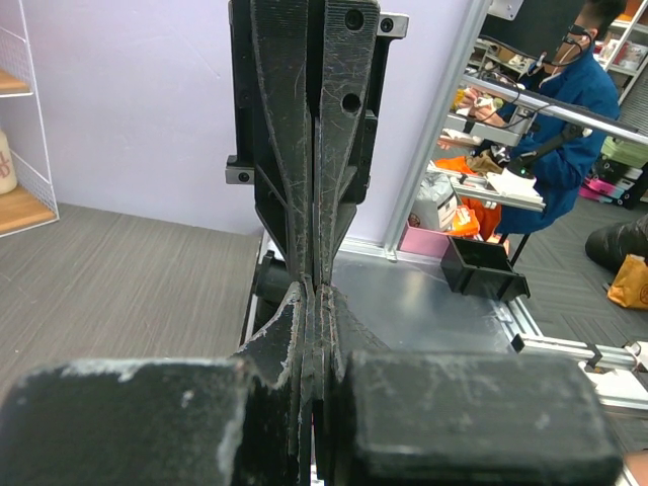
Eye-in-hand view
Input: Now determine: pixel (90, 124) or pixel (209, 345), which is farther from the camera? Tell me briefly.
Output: Pixel (90, 124) is more distant.
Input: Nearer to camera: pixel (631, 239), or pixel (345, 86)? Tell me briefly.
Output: Pixel (345, 86) is closest.
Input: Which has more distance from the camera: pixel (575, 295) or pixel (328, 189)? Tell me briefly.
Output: Pixel (575, 295) is more distant.
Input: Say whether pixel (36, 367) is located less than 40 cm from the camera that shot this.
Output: No
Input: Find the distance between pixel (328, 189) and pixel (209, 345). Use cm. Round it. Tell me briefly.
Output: About 51 cm.
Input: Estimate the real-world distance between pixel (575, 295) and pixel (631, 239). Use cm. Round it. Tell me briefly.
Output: 71 cm or so.
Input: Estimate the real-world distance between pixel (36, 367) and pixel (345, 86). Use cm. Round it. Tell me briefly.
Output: It comes to 57 cm.
